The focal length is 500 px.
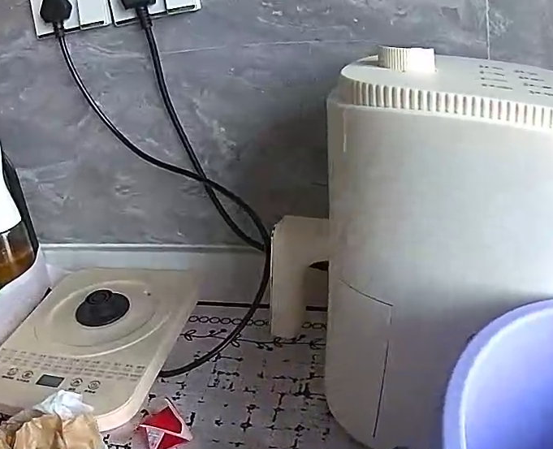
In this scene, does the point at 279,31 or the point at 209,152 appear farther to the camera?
the point at 209,152

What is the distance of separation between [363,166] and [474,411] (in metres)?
0.134

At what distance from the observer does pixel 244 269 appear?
52.6cm

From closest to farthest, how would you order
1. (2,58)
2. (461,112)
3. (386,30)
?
(461,112) < (386,30) < (2,58)

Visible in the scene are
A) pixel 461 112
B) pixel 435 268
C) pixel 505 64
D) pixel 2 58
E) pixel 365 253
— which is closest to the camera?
pixel 461 112

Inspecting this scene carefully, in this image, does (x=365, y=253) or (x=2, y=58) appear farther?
(x=2, y=58)

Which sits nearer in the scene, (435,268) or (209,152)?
(435,268)

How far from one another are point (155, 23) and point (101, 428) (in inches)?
14.42

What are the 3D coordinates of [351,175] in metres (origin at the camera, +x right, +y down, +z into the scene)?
(0.041, -0.027, 0.273)

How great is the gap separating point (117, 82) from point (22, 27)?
128 mm

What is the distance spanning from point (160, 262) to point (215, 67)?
224mm

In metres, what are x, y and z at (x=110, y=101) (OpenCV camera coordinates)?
(-0.164, -0.131, 0.482)

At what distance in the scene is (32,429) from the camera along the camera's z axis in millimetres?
264

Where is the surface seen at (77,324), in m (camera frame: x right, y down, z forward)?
(-0.196, 0.097, 0.458)

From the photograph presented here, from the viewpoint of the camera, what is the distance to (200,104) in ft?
1.555

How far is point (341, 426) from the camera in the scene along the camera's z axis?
0.364 metres

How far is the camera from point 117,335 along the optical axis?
43.7 cm

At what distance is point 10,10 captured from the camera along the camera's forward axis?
0.448 meters

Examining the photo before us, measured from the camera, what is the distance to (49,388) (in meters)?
0.371

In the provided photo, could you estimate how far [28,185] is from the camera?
0.542 m

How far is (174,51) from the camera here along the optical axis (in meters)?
0.454

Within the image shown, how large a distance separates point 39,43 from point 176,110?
0.169 metres

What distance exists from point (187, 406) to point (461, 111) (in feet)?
1.018
